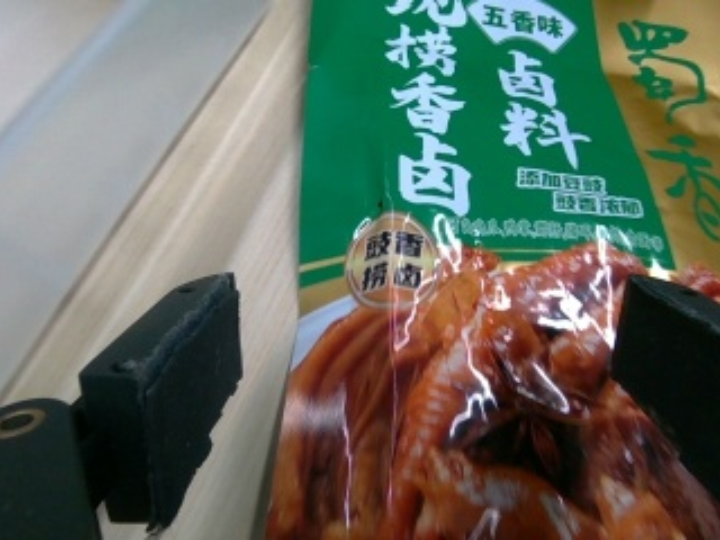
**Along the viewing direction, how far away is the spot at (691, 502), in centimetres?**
It's 9.8cm away.

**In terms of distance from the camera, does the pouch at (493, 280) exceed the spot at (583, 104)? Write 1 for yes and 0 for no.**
0

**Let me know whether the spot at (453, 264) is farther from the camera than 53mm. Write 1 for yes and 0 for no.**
1

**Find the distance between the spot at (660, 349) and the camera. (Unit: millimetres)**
The camera is 80mm from the spot at (660, 349).

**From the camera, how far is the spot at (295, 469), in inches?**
I'd estimate 4.1in.

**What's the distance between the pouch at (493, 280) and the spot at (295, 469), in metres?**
~0.064m

